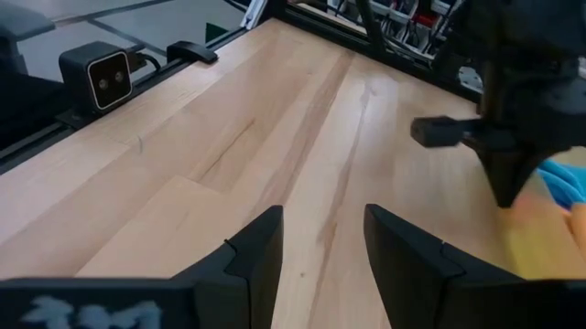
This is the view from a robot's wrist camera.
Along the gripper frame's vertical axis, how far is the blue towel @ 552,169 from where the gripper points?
Shift 8.5 centimeters down.
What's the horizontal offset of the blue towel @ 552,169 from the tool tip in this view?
From here, 33.2 centimeters right.
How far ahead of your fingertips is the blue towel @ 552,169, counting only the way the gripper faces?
Roughly 27.1 centimeters ahead of the tips.
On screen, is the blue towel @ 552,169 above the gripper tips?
Yes.
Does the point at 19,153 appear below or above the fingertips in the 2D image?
The point at 19,153 appears above the fingertips in the 2D image.
